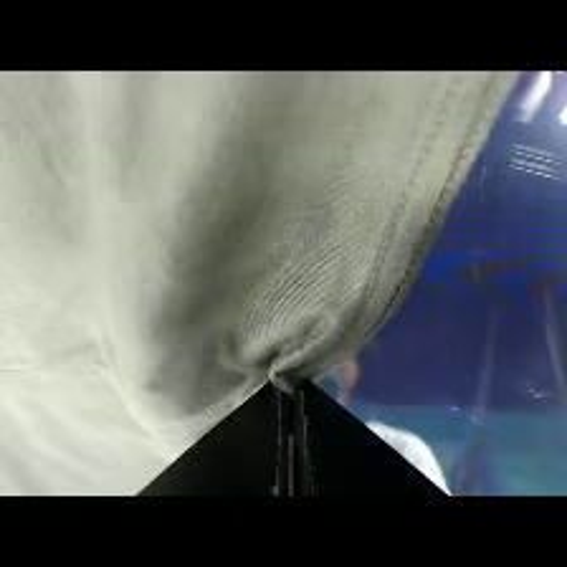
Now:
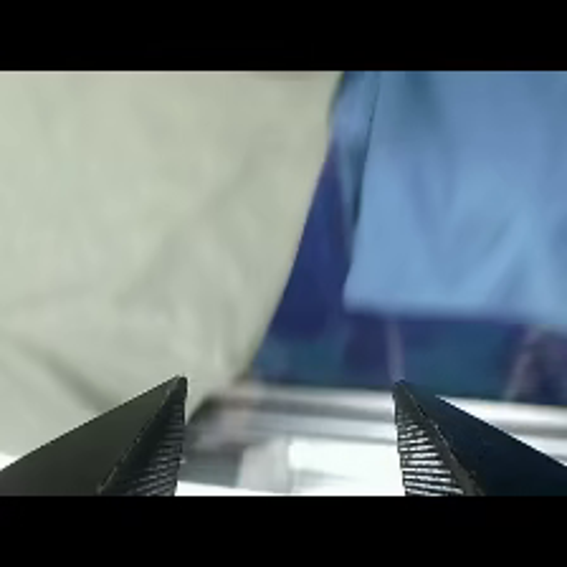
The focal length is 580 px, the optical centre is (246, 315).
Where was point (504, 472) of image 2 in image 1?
on the gripper
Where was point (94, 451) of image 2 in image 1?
on the gripper
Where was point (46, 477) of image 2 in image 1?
on the gripper
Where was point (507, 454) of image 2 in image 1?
on the gripper
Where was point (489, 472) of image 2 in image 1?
on the gripper
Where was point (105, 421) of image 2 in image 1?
on the gripper
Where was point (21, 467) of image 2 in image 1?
on the gripper
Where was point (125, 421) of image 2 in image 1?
on the gripper
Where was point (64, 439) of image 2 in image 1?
on the gripper
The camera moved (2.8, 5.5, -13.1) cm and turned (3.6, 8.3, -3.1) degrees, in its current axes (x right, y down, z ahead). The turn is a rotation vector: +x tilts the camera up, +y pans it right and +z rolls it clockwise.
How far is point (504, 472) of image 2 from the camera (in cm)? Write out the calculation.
Match in image 1: it moves with the camera, so can't triangulate
Estimated depth ≈ 11.6 cm
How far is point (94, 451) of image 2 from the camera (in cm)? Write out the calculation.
Match in image 1: it moves with the camera, so can't triangulate
Estimated depth ≈ 12.0 cm
